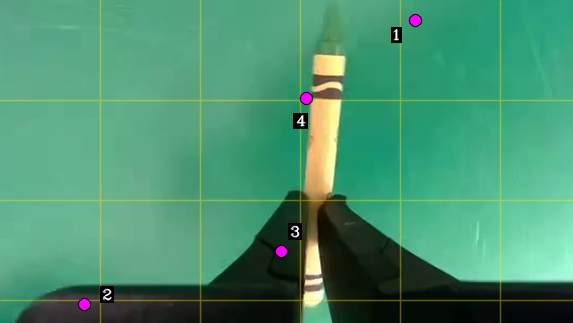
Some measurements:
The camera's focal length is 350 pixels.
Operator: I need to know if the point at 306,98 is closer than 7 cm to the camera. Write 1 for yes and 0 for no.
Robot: 0
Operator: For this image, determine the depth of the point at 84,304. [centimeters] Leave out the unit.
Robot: 3.4
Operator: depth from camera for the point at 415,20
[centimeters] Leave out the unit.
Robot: 12.7
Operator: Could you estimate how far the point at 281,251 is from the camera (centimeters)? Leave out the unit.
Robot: 7.1
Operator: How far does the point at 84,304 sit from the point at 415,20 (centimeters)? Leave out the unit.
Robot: 13.2
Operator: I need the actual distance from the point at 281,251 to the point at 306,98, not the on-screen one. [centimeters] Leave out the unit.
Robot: 7.4
